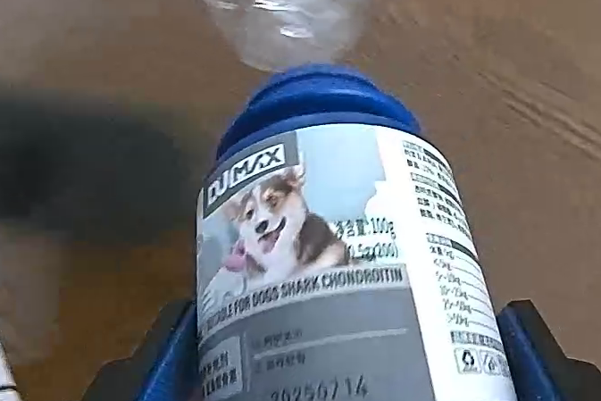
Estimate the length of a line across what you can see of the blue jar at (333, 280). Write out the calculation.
Physical size ≈ 5.3 cm
Opposite edges: (197, 294), (481, 267)
Apparent size = √((481 − 197)² + (294 − 267)²) = 285 px
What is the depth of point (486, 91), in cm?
19.2
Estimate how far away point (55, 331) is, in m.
0.158
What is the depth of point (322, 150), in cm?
10.0
